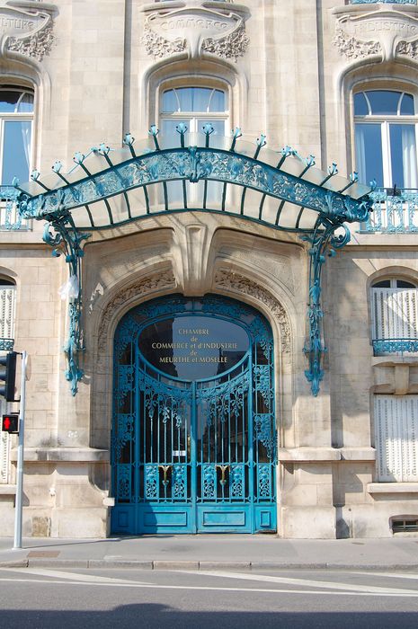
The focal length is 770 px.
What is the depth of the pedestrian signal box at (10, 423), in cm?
1189.8
